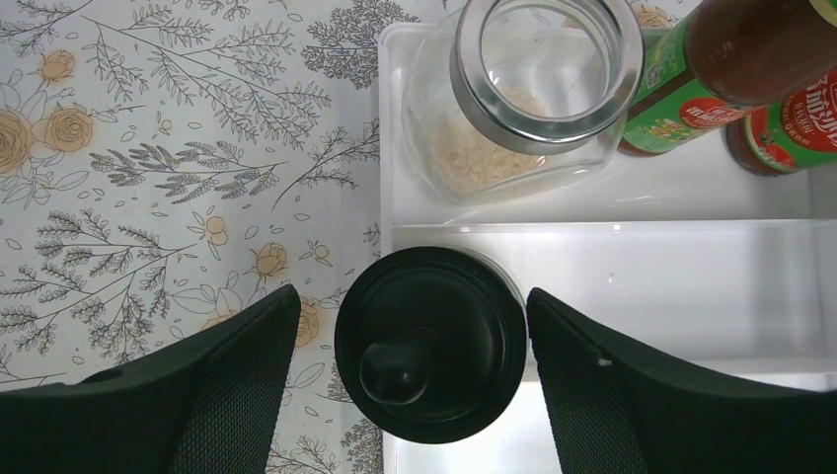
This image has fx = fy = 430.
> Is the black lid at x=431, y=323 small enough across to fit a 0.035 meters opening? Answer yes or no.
no
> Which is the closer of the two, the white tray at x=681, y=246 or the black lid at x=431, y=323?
black lid
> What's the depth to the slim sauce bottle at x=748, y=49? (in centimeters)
15.2
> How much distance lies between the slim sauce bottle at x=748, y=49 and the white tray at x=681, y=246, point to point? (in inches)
5.1
